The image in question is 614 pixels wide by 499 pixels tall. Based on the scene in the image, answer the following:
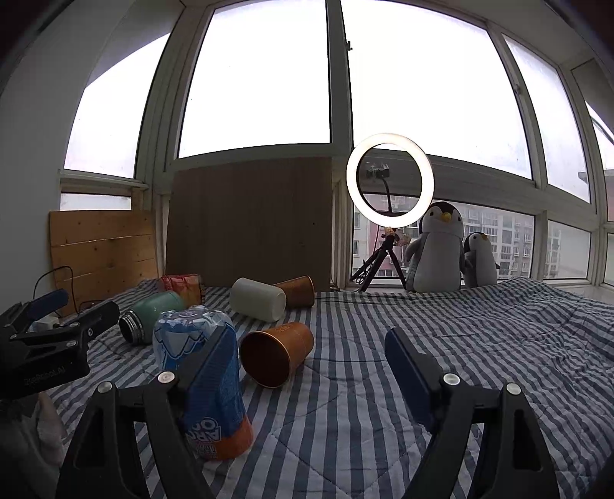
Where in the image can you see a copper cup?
(276,353)

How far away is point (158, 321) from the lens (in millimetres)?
139

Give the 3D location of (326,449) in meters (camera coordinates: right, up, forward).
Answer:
(0.016, -0.158, 0.159)

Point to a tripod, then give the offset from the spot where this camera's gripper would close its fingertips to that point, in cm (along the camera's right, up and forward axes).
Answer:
(386, 243), offset (21.8, 9.9, 50.3)

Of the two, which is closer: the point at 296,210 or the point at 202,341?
the point at 202,341

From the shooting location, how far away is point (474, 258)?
0.626 meters

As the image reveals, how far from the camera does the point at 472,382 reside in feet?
0.735

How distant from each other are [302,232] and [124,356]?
1.737 ft

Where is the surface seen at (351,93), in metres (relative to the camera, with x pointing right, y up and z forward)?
(0.151, 0.601, 0.655)

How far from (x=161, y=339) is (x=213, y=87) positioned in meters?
0.983

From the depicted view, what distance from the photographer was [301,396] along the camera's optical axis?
9.32 inches

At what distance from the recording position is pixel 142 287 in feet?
2.021

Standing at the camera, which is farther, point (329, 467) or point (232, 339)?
point (329, 467)

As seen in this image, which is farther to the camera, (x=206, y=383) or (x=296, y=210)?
(x=296, y=210)

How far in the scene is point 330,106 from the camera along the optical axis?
2.142 ft

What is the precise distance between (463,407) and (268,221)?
25.94 inches

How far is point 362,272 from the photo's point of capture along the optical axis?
0.729m

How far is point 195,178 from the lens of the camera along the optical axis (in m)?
0.692

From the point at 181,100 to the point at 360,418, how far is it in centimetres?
111.1
